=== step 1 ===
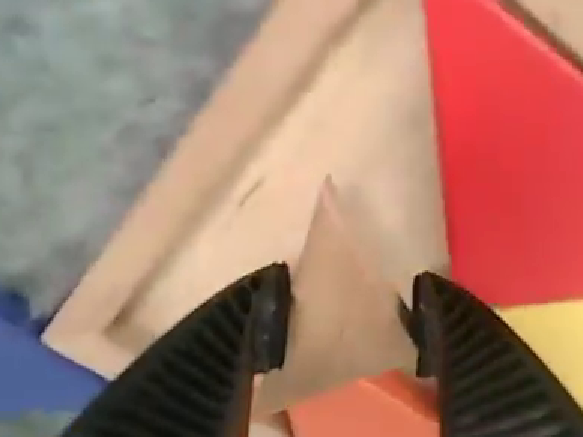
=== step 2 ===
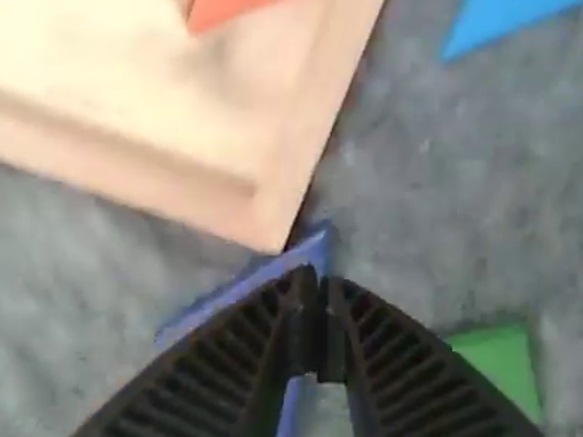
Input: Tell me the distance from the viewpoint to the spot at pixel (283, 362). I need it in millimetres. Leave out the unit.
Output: 112
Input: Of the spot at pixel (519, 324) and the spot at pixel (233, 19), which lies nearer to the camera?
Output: spot at pixel (233, 19)
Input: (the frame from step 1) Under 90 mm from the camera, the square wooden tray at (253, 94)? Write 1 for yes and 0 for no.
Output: 0
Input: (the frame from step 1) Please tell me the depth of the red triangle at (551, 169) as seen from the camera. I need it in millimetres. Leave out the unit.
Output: 120
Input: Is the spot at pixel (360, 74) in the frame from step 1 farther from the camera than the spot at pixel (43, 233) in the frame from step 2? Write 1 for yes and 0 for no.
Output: 0
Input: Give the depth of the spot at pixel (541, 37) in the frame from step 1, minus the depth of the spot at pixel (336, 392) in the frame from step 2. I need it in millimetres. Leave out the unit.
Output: -62
